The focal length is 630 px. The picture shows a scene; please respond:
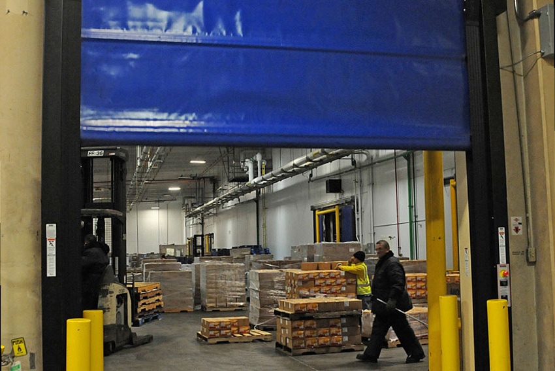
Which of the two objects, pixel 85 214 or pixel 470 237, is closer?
pixel 470 237

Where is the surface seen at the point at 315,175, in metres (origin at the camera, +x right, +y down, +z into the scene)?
(1.49, -0.41, 25.08)

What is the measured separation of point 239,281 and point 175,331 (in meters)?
4.24

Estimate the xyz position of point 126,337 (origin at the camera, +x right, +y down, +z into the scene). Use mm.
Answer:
(-3066, 3099, 12883)

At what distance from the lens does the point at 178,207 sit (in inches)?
1961

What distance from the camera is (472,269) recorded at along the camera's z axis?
18.8 feet

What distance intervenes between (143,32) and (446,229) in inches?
476

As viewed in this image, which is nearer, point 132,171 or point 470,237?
point 470,237

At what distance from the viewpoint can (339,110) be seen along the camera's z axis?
539cm

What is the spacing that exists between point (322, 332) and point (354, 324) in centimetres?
66

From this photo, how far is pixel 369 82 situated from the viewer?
5.48 m

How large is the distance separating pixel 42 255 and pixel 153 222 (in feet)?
148

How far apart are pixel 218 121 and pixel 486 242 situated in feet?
8.56

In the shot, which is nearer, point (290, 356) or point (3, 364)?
point (3, 364)

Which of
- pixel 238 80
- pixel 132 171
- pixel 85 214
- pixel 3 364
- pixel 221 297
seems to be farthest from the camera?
pixel 132 171

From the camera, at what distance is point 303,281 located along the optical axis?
13.5 metres

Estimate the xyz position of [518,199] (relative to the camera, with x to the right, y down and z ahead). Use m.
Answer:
(2.19, 0.12, 5.75)

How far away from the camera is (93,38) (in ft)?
16.3

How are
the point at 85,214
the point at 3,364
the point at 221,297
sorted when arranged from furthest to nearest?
the point at 221,297
the point at 85,214
the point at 3,364

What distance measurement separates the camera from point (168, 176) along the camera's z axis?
124ft

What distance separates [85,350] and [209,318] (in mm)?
9781

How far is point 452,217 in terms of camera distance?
1456 cm

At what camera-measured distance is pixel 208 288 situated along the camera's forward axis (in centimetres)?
1919
